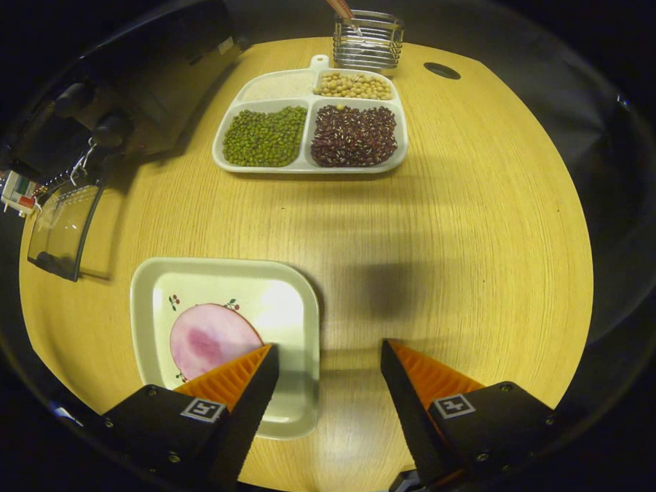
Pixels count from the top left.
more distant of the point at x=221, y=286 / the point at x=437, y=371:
point at x=221, y=286
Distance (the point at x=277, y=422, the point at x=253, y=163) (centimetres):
23
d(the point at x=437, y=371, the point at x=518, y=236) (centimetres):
14
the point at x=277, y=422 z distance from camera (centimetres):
13
